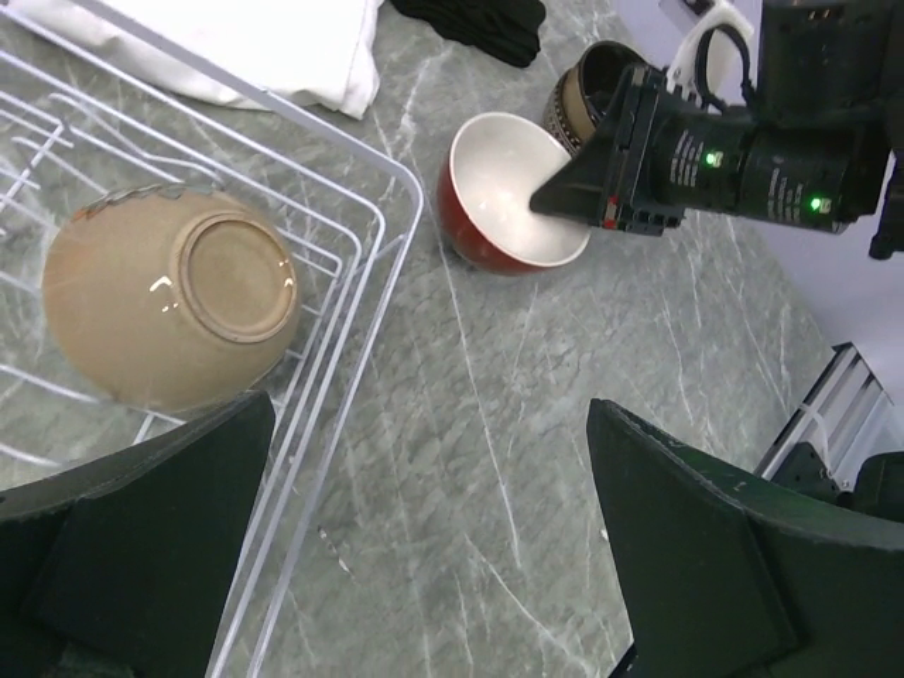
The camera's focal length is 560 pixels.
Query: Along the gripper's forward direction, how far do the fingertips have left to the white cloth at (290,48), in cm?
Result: Roughly 31.9 cm ahead of the tips.
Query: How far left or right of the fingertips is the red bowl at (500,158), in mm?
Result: Probably 40 mm right.
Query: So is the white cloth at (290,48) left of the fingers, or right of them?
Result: I'm going with left.
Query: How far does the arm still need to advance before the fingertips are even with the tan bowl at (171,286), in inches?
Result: 3.0 in in the pointing direction.
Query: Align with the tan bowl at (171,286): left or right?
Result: Easy: left.
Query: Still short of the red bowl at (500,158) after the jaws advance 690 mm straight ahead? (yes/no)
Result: no
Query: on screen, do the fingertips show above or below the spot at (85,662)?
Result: The fingertips appear above the spot at (85,662) in the image.
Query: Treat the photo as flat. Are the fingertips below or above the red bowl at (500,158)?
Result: The fingertips appear below the red bowl at (500,158) in the photo.
